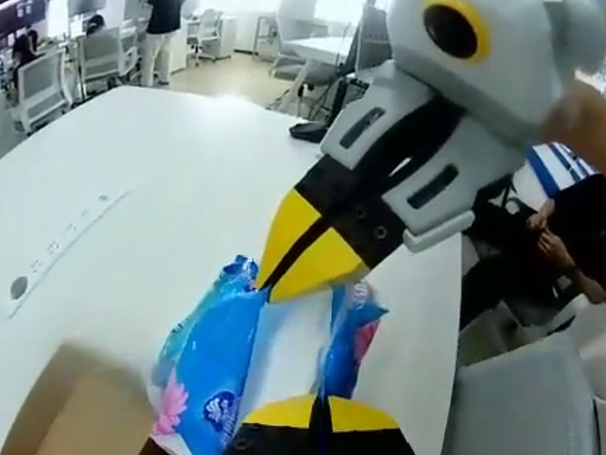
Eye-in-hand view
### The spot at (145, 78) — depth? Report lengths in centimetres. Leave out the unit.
263.5

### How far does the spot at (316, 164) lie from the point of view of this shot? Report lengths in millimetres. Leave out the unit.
129

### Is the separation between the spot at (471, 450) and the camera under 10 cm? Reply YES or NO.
NO

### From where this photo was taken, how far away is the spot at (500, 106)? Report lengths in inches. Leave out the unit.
3.2

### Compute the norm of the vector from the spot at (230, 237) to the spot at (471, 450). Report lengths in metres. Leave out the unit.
0.416

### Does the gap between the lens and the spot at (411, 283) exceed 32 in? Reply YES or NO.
NO

